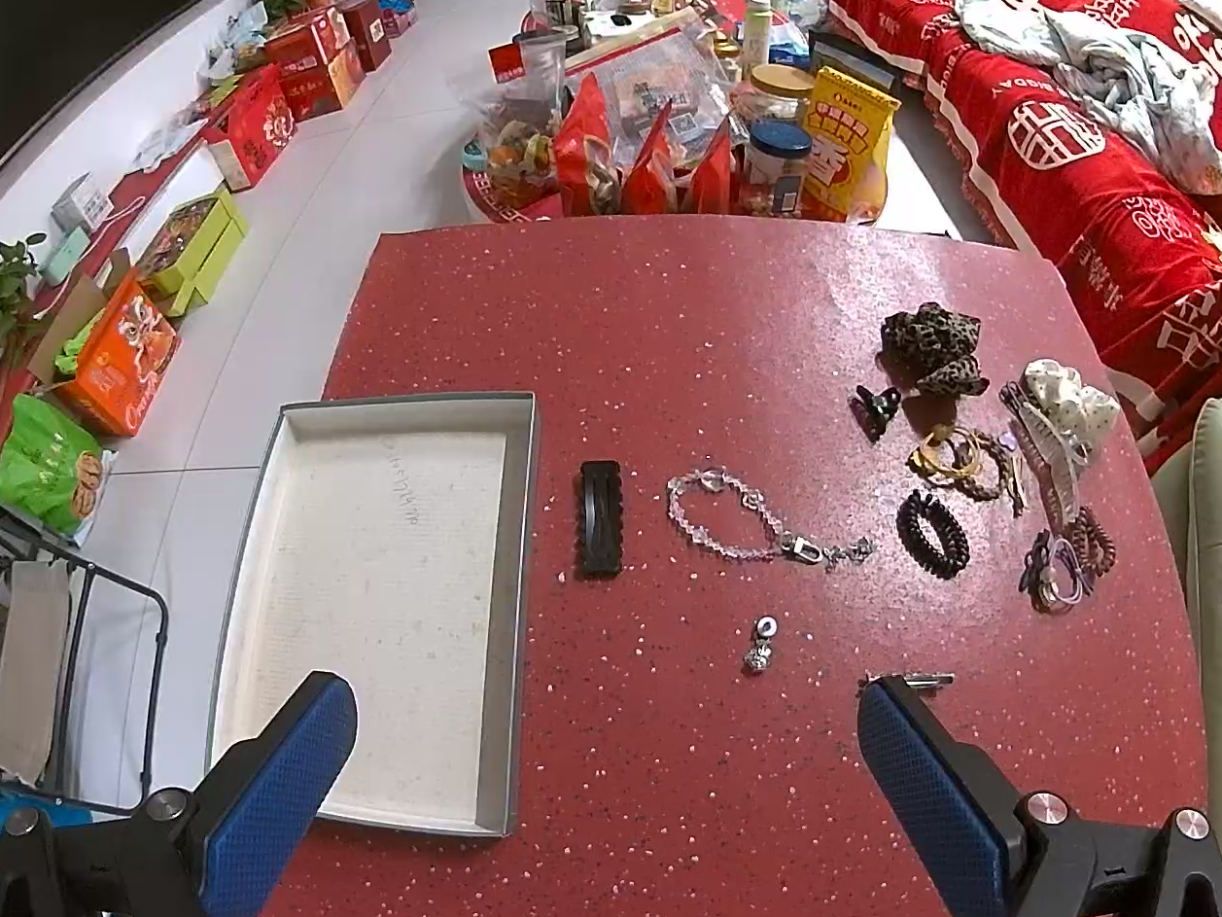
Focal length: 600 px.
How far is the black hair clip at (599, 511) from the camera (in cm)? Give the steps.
Physical size ≈ 8.2 cm
Edge pixels: (599, 460), (599, 579)
Size in pixels = 579 - 460 = 119 px
Distance from the camera = focal length × physical size / size in pixels = 600 × 8.2 / 119 = 41.3 cm
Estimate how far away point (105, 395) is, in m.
1.06
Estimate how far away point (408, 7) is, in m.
2.25
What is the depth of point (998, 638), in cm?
34.5
